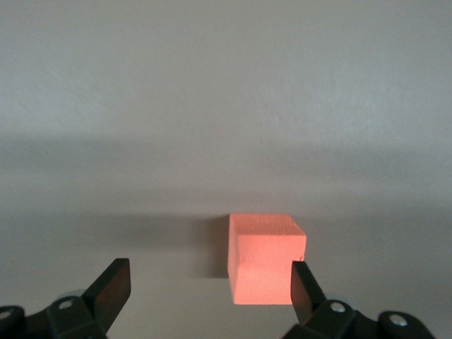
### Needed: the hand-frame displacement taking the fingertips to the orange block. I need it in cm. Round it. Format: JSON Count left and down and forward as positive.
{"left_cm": -4, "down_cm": 0, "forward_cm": 6}

